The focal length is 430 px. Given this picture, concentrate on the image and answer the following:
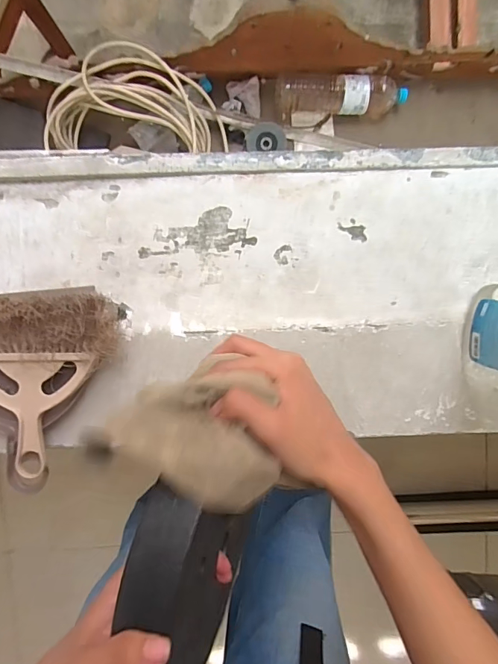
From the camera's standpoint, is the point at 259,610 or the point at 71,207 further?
the point at 259,610

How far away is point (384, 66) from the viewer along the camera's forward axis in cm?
102.3

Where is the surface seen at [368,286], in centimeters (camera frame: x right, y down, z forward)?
(12.2, -4.6, 43.8)

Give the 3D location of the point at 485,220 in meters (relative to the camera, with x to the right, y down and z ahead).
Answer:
(0.239, -0.112, 0.434)

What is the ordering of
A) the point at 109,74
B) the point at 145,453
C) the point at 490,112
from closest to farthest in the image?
the point at 145,453
the point at 109,74
the point at 490,112

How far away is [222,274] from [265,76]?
81.1 centimetres

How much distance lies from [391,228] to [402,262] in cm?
3.6

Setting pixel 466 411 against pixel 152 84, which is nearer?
pixel 466 411

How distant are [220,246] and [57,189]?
0.572 ft

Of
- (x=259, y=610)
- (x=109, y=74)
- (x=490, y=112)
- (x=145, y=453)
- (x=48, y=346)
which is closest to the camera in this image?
(x=145, y=453)

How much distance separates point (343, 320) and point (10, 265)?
13.47 inches

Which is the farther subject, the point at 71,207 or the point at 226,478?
the point at 71,207

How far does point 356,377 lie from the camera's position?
44.6 cm

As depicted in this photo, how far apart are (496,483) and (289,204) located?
3.355 ft

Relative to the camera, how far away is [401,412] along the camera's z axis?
45.1 cm

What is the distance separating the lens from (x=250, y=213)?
0.434 metres

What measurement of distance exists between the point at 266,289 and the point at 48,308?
207mm

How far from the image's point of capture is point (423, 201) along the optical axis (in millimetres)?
435

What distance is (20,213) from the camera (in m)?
0.434

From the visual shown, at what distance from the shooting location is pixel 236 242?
0.436m

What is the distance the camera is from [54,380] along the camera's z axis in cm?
41.5

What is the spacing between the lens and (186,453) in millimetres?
235

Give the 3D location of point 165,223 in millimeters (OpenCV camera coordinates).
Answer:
(-84, -109, 435)
